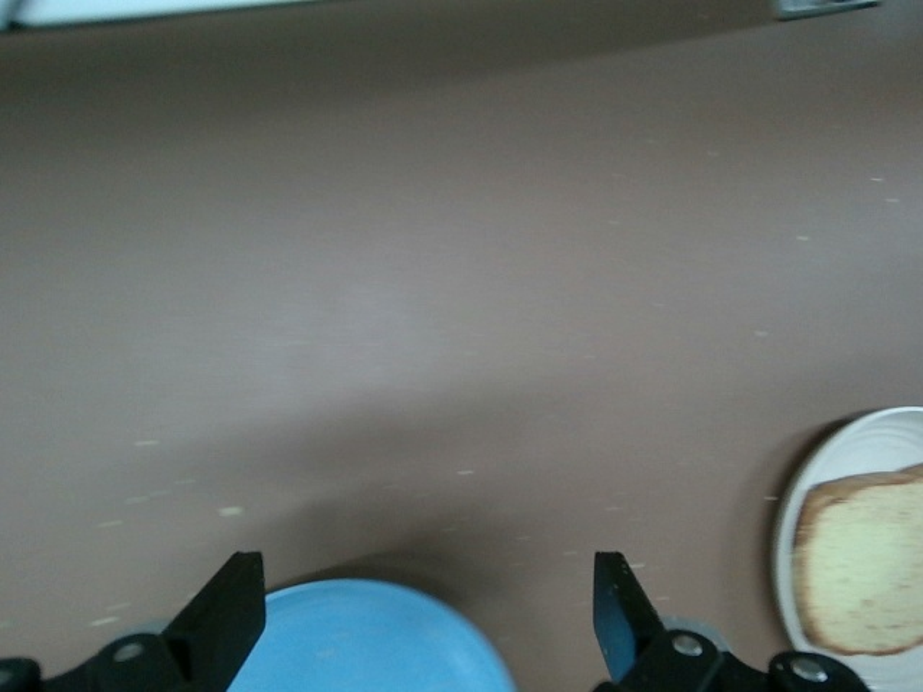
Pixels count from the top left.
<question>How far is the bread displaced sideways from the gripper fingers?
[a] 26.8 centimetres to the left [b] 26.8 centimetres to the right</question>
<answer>b</answer>
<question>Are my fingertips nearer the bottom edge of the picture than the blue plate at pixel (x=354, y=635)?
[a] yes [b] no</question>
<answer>b</answer>
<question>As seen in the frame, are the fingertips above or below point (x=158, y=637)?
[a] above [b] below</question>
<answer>a</answer>
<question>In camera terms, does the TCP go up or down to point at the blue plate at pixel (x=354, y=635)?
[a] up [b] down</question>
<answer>b</answer>
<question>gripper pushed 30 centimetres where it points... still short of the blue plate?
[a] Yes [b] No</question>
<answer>b</answer>
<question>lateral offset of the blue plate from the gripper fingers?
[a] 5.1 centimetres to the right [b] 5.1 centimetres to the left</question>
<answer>b</answer>
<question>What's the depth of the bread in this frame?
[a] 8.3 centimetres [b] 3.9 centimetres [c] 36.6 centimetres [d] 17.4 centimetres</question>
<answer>c</answer>
